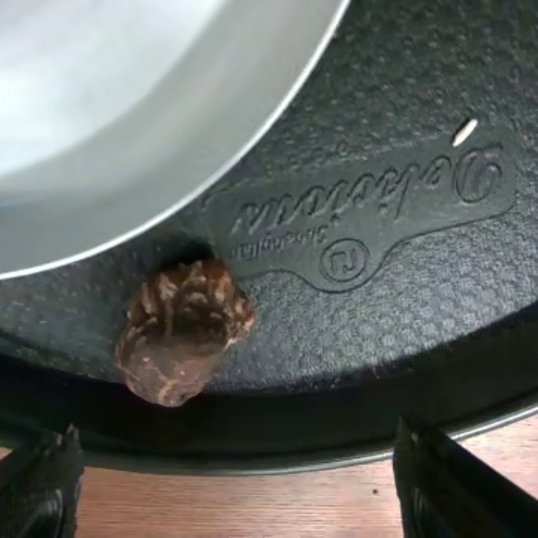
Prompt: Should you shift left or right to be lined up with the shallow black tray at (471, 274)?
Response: right

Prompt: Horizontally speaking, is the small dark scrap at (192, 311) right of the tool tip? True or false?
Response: false

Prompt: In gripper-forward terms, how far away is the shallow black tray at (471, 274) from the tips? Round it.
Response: 0.06 meters

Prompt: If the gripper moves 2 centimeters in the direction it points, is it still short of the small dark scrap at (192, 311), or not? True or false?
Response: true

